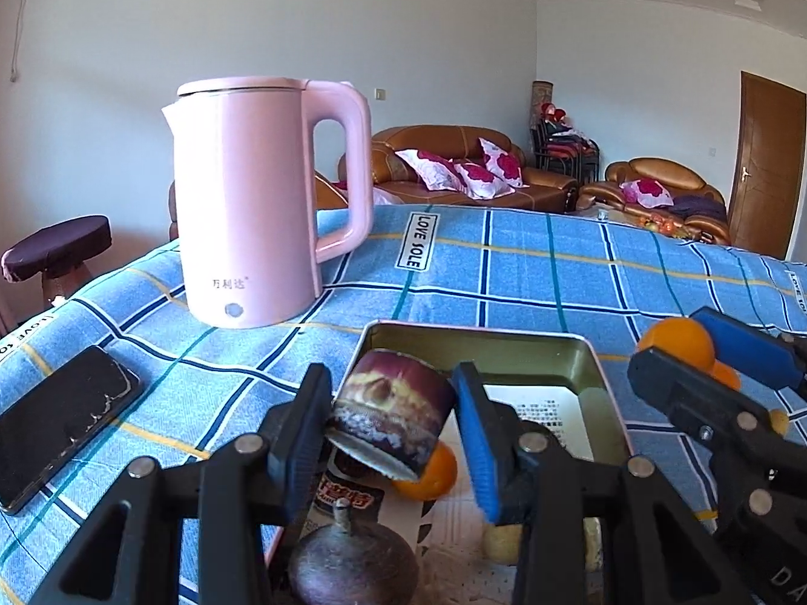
Query: Pulling the pink kettle at [251, 251] toward the side edge of the photo it's closest to: left or right?
Result: Left
Query: To widen the gap between the cup at [393, 404] and the pink kettle at [251, 251] by nudging only the pink kettle at [251, 251], which side of the pink kettle at [251, 251] do you touch, left or right, in the camera's view?
Result: Right
Query: Ranking the objects by how close they appear to the image's bottom edge, closest first, does the pink kettle at [251, 251] rank above the brown-purple fruit at [352, 571]?
Result: No
